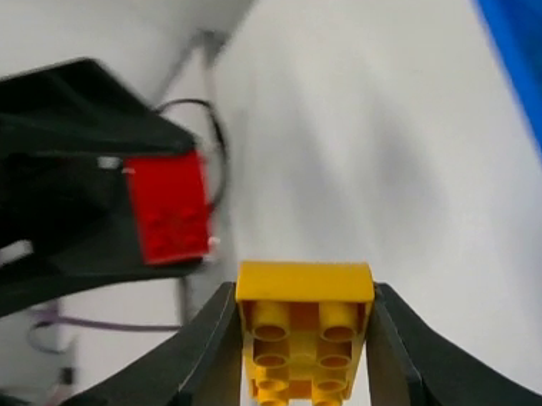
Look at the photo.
> Given 160 centimeters, is point (x=265, y=115) nearer the camera than that? (yes/no)
yes
> Please report the distance between the lens and point (x=155, y=325). Reply in plain English.
It's 73.9 centimeters away.
> Need depth of point (x=182, y=236) from the camera. Reply in plain English.
About 26.5 centimeters.
